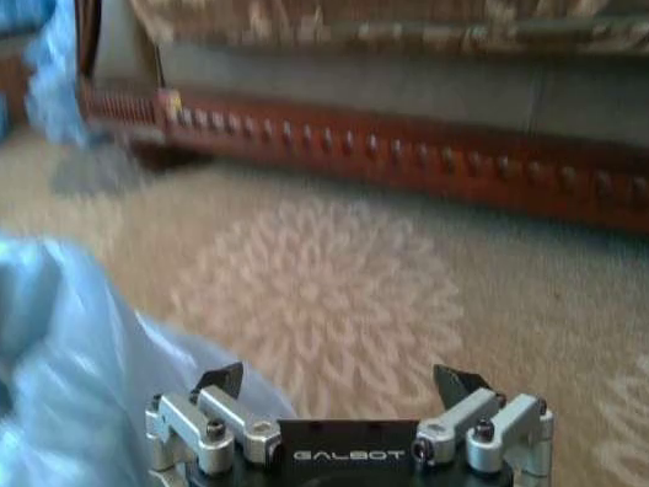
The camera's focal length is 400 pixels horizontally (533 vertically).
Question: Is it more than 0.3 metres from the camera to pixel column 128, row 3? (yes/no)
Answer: Yes

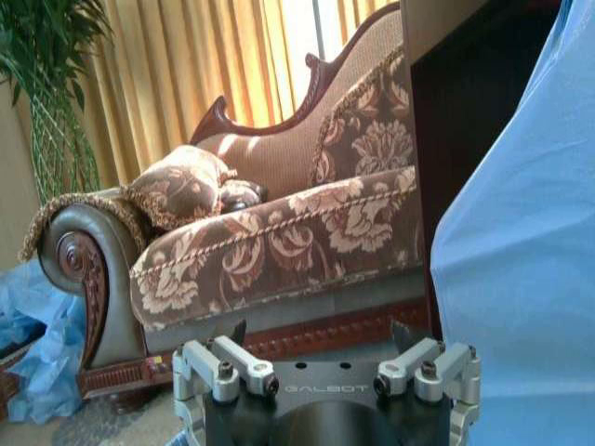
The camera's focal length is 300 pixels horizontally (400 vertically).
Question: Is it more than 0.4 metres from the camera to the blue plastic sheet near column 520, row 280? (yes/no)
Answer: No

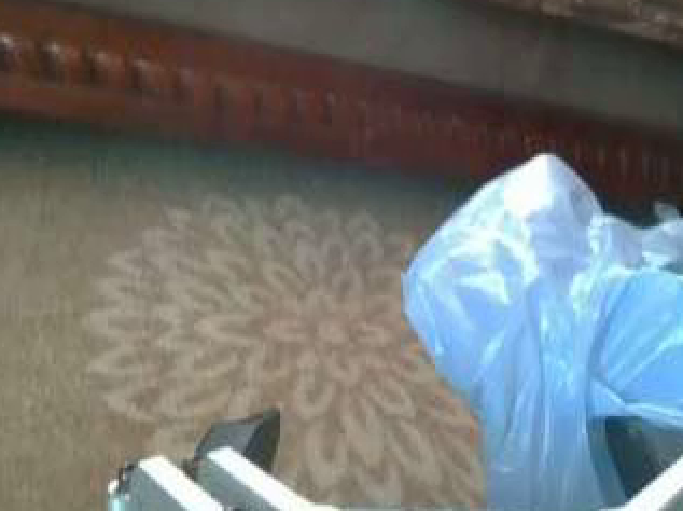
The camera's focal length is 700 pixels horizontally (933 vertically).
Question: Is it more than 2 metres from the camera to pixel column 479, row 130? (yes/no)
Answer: No

